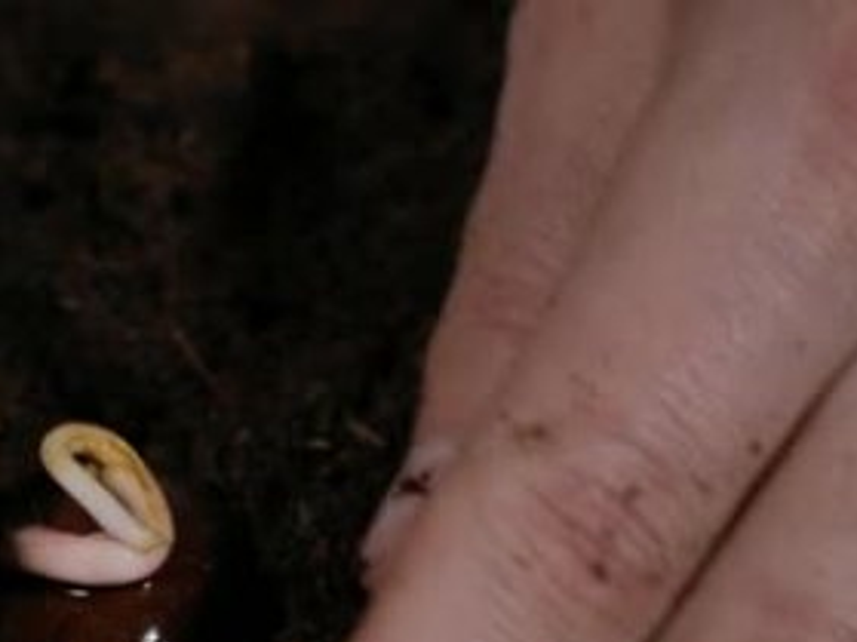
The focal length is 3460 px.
Prompt: When you look at this picture and think about how far things are from the camera, which would you say is nearer, the spot at pixel (271, 142) or the curved sprout at (109, 511)?
Response: The curved sprout at (109, 511).

Prompt: When you look at this picture and think about how far things are from the camera, which would you say is nearer, the spot at pixel (311, 210) or the spot at pixel (827, 142)?
Response: The spot at pixel (827, 142).

Prompt: What's the range from the camera to the germinating chestnut at (102, 615)? A rough figure will do.
Response: 28 cm.

Prompt: Work out how far the spot at pixel (148, 238) is from the camera's viewpoint. A rough figure will do.
Response: 32 cm.

